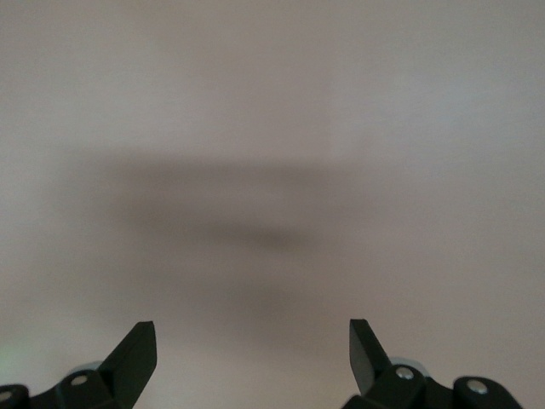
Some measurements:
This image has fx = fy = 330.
1. Which is further off, pixel (456,321) or pixel (21,272)?
pixel (21,272)
2. Is pixel (241,192) less than 90cm out from the lens? Yes or no?
Yes
3. What's the z-distance of pixel (333,346) from the camera (cm)? Just the number.
49.1
